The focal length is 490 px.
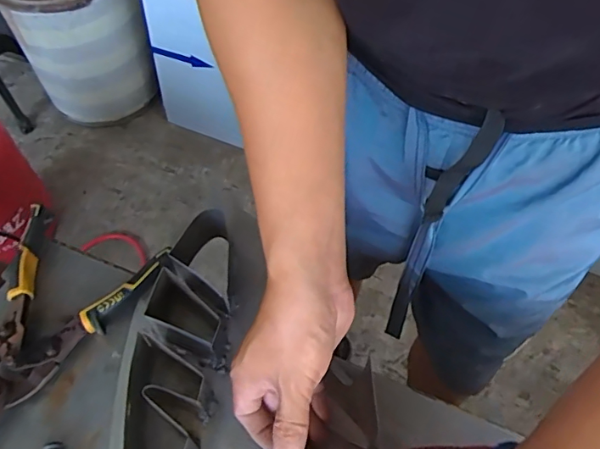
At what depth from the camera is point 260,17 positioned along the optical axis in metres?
0.31

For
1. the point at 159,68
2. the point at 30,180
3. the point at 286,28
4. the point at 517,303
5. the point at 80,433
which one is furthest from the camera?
the point at 159,68

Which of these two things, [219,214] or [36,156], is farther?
[36,156]

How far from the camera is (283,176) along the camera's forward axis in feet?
1.06

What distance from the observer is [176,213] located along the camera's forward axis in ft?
4.86

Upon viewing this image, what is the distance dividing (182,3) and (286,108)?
1255mm

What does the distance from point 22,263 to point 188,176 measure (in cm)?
112.3

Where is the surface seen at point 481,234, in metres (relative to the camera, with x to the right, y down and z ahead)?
(0.181, 0.010, 0.504)

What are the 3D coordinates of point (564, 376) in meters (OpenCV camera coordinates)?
(0.617, 0.356, 1.187)

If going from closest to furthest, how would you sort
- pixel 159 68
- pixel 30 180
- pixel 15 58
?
pixel 30 180, pixel 159 68, pixel 15 58

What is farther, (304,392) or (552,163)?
(552,163)

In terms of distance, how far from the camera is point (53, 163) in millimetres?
1584

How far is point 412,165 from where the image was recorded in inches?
18.41

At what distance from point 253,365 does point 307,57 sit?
0.683 feet

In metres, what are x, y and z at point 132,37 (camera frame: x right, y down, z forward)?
(-0.530, -0.593, 1.540)

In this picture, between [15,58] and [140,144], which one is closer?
[140,144]

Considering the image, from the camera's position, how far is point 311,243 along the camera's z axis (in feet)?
1.07

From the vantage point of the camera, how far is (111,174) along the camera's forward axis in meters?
1.57

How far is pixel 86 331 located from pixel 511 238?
1.362 ft

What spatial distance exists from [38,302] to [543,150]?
0.49 meters

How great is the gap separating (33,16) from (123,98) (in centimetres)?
39.3

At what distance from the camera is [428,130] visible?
0.45 metres

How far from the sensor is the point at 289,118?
32.1 cm
